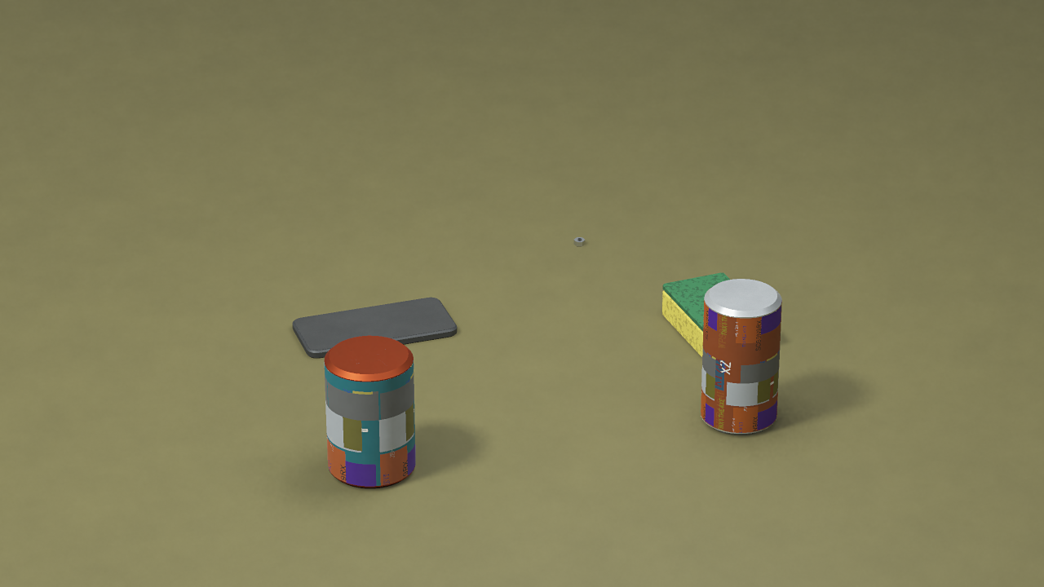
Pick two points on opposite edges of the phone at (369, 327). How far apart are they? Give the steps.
Physical size: about 14.3 cm
Opposite edges: (298, 339), (450, 315)
Size in the image = sqrt((450 - 298)^2 + (339 - 315)^2) = 154 px
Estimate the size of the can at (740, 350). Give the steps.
Physical size: about 13.4 cm
Opposite edges: (738, 435), (743, 279)
Size in the image = sqrt((743 - 738)^2 + (435 - 279)^2) = 156 px
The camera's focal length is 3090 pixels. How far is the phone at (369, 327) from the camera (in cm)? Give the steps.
Depth = focal length * physical size / size in the image = 3090 * 14.3 / 154 = 286.9 cm
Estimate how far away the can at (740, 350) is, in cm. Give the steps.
Depth = focal length * physical size / size in the image = 3090 * 13.4 / 156 = 265.4 cm
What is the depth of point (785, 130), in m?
3.208
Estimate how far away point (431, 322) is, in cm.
282.3
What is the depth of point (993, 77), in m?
3.324
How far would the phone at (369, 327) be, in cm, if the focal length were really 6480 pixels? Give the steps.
Depth = focal length * physical size / size in the image = 6480 * 14.3 / 154 = 601.7 cm
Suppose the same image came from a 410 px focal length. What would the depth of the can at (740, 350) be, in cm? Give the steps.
Depth = focal length * physical size / size in the image = 410 * 13.4 / 156 = 35.2 cm
